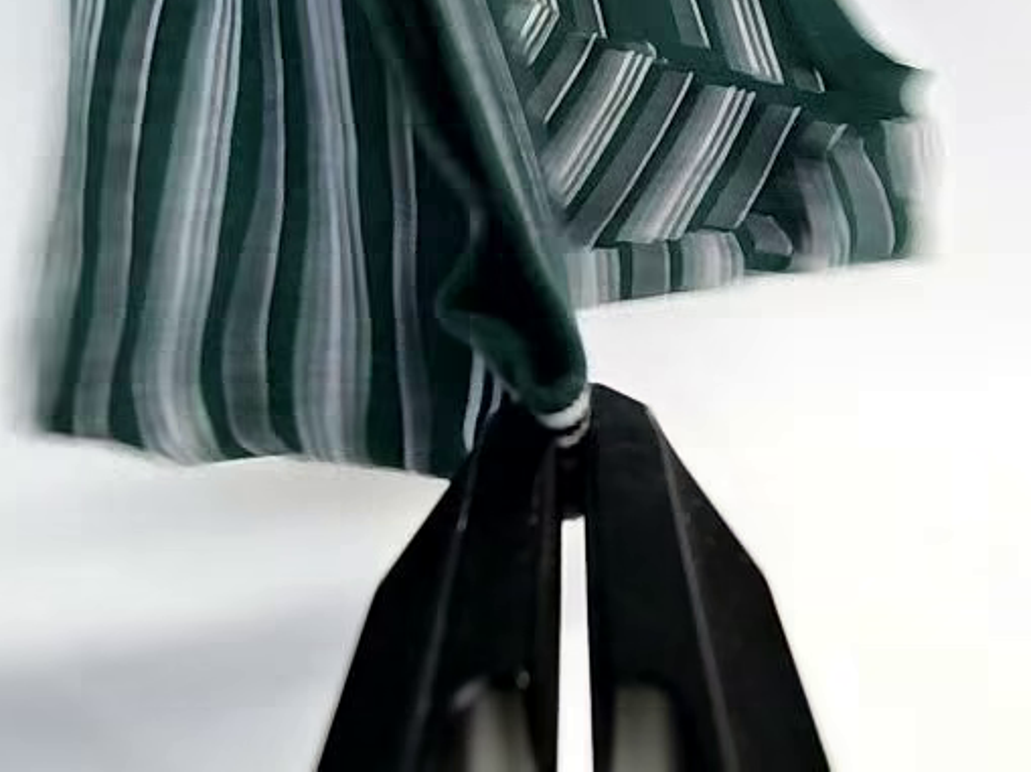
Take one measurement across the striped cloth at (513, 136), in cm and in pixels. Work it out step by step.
Physical size ≈ 29.1 cm
Endpoints: (67, 136), (918, 136)
Apparent size = 918 - 67 = 851 px
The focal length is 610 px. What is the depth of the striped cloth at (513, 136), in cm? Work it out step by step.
Depth = focal length * physical size / apparent size = 610 * 29.1 / 851 = 20.9 cm
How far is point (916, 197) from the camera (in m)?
0.223
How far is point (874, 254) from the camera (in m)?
0.216
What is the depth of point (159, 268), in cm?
17.8
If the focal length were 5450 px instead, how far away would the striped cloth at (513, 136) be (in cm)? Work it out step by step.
Depth = focal length * physical size / apparent size = 5450 * 29.1 / 851 = 186.4 cm
